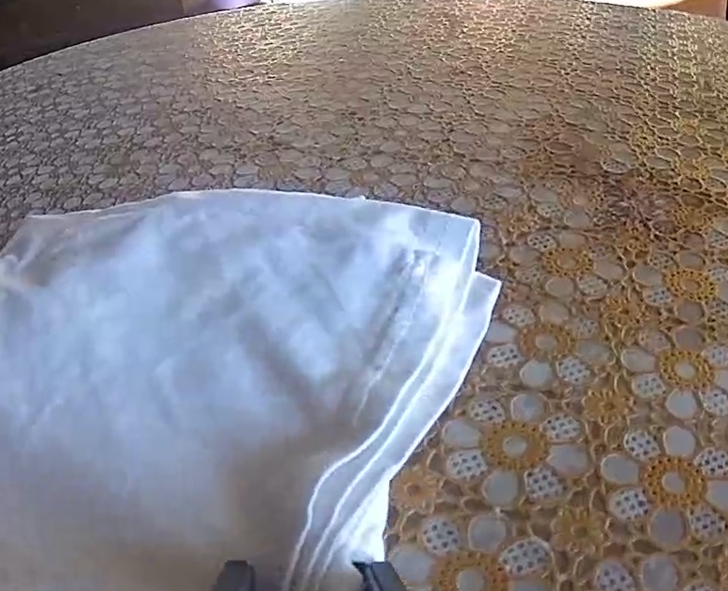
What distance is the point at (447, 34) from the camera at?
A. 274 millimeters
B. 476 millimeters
B. 476 millimeters

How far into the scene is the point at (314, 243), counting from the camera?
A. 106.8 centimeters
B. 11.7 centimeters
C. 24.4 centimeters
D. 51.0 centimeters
C. 24.4 centimeters

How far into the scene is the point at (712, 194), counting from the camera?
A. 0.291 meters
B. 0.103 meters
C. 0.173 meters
A. 0.291 meters

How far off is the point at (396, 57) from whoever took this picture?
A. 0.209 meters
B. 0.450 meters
B. 0.450 meters

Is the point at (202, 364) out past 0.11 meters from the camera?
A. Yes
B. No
A. Yes

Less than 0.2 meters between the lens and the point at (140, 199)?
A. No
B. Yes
A. No

